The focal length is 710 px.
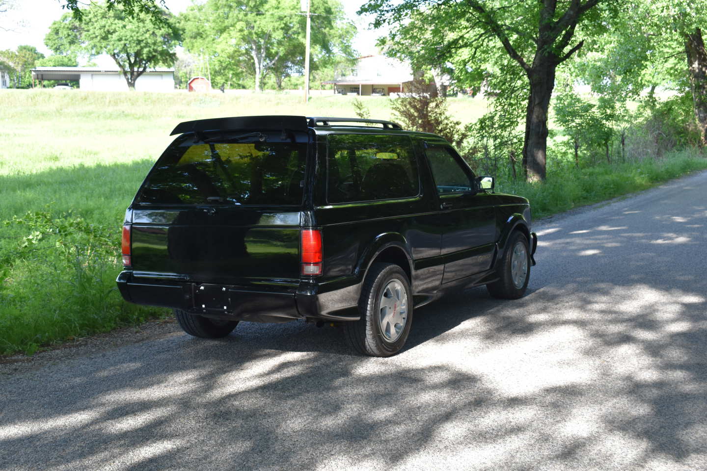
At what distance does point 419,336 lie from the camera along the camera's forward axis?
6.37 meters

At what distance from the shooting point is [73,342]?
251 inches

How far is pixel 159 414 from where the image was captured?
451cm

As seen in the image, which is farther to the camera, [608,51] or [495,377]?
[608,51]

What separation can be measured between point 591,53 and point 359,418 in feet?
124

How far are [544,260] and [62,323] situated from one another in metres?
6.32

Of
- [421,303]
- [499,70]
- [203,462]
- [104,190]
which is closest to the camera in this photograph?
[203,462]

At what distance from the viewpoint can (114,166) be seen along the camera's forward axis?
2736cm

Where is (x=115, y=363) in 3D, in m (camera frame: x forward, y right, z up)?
(5.66, -1.90, -1.03)

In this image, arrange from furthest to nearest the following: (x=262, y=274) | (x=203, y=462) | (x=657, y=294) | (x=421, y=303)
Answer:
1. (x=657, y=294)
2. (x=421, y=303)
3. (x=262, y=274)
4. (x=203, y=462)

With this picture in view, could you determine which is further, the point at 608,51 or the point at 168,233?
the point at 608,51

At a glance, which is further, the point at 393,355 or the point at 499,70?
the point at 499,70

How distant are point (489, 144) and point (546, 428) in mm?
17805

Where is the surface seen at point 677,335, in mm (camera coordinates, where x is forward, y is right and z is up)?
(6109, 2797, -862)

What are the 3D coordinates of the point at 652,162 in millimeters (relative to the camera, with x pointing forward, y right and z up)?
(24875, 10508, 2560)

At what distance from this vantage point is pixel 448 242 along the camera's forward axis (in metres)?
6.52

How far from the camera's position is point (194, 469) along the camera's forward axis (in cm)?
370

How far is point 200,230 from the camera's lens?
17.3ft

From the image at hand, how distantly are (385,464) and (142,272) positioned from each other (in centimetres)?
274

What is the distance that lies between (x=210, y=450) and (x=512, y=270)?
14.8ft

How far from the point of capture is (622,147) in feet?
87.5

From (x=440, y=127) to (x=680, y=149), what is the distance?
54.7ft

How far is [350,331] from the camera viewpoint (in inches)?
218
